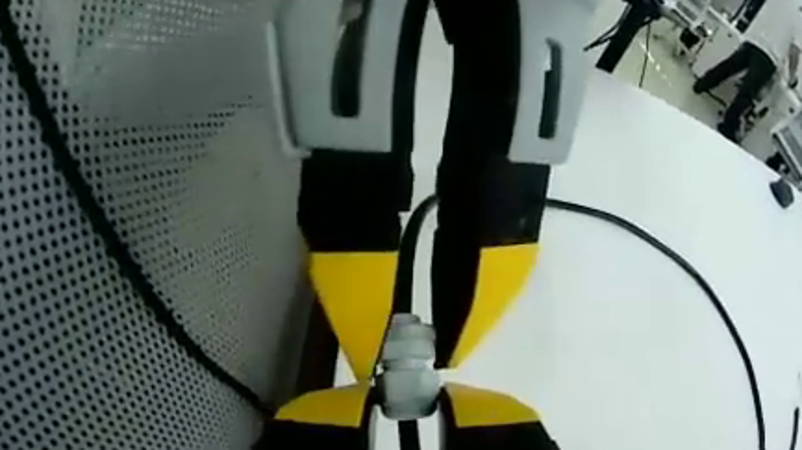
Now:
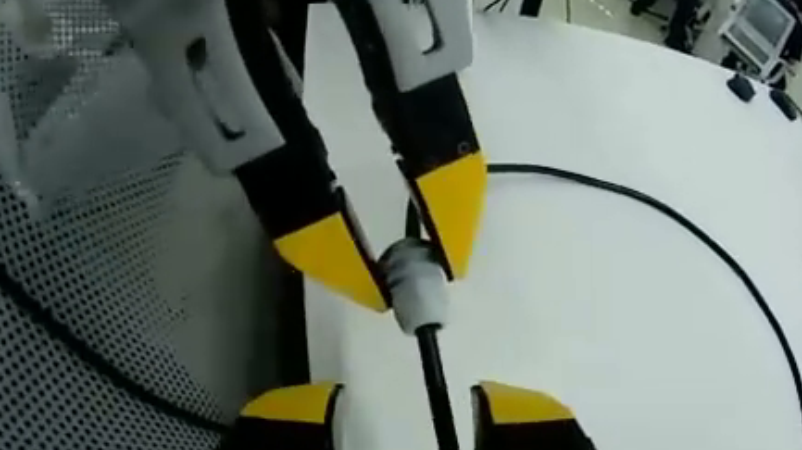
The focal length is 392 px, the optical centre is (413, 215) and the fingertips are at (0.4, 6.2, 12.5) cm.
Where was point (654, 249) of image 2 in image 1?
[676, 316]
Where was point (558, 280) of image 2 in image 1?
[587, 321]
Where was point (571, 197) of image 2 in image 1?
[614, 250]
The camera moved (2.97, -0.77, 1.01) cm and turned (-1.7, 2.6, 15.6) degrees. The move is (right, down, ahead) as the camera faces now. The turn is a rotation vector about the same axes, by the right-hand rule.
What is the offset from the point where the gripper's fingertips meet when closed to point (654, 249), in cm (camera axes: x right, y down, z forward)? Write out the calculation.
In image 1: (676, 316)
Lens distortion: too large to triangulate
Depth ≈ 27.5 cm
Right of the camera ≈ 19.7 cm
Down from the camera ≈ 2.7 cm
Offset = (right, down, depth) - fingertips = (19.7, 2.7, 27.5) - (0.4, 6.2, 12.5) = (19.3, -3.5, 15.0) cm
Between the fingers? no
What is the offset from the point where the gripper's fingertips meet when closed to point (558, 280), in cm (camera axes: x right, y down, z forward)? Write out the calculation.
In image 1: (587, 321)
Lens distortion: too large to triangulate
Depth ≈ 24.5 cm
Right of the camera ≈ 9.6 cm
Down from the camera ≈ 4.3 cm
Offset = (right, down, depth) - fingertips = (9.6, 4.3, 24.5) - (0.4, 6.2, 12.5) = (9.2, -1.9, 12.0) cm
Between the fingers? no
